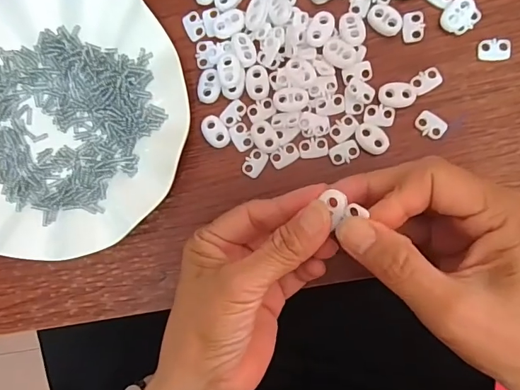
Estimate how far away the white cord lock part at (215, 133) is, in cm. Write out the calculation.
Endpoints: (204, 118), (226, 146)
Real span ≈ 2.4 cm
Span in the image = sqrt((226 - 204)^2 + (146 - 118)^2) = 36 px
Focal length ≈ 430 px
Depth = focal length * real span / span in the image = 430 * 2.4 / 36 = 28.7 cm
